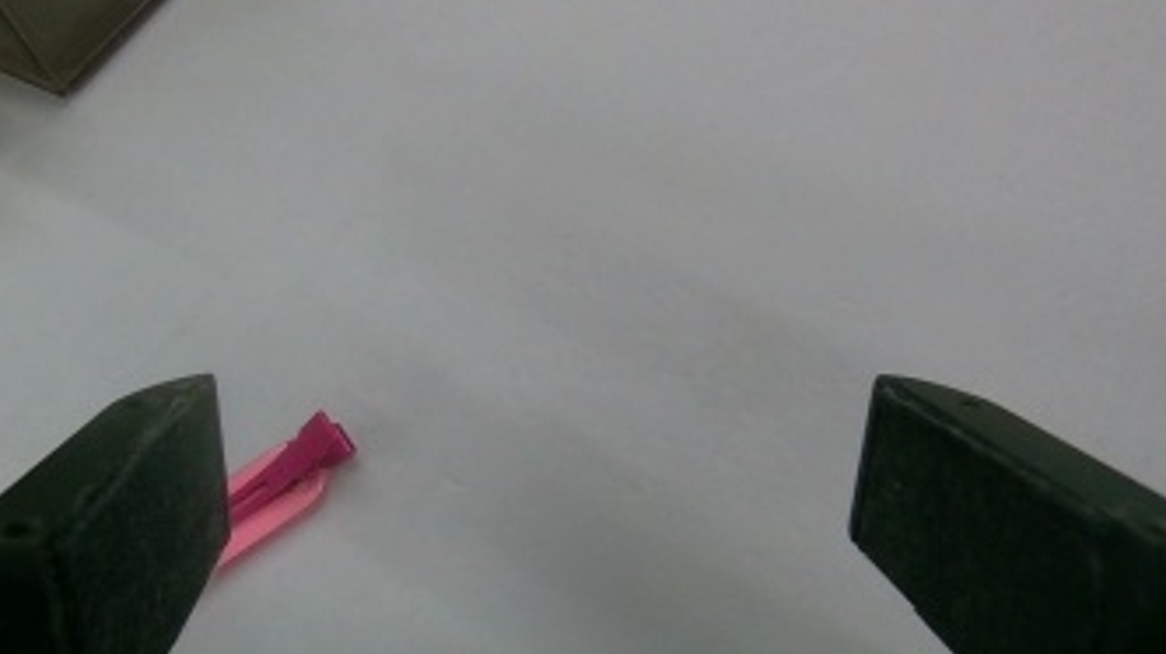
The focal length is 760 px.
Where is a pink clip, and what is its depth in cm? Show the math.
Pixel: (274, 487)
Edges: (255, 463), (296, 519)
Size in pixels = sqrt((296 - 255)^2 + (519 - 463)^2) = 69 px
Actual size: about 1.4 cm
Distance = focal length * actual size / size in pixels = 760 * 1.4 / 69 = 15.4 cm
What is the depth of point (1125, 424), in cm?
14.9
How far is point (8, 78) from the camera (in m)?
0.205
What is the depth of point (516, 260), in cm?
17.2
